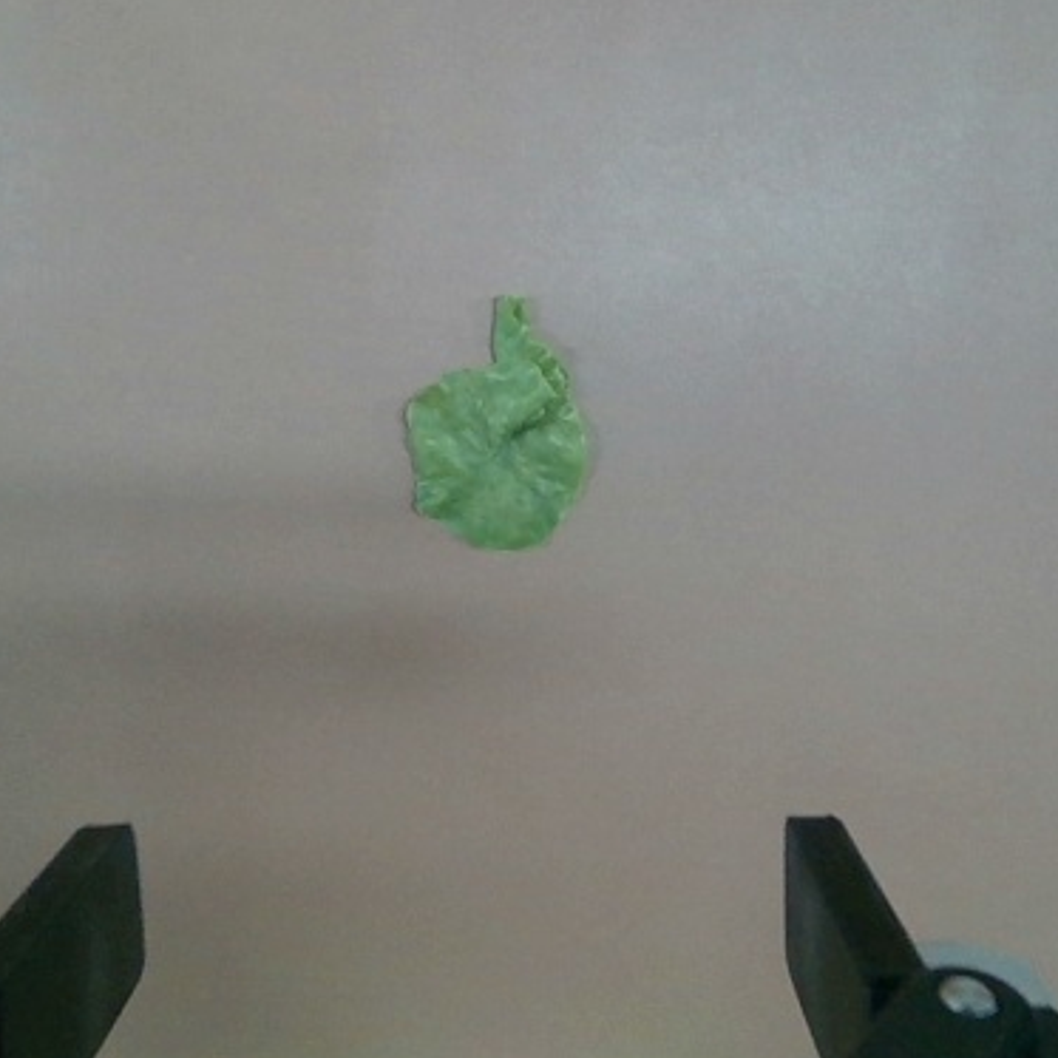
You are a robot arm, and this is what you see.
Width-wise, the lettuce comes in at 10.5 centimeters.
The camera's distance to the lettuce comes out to 63.9 centimeters.
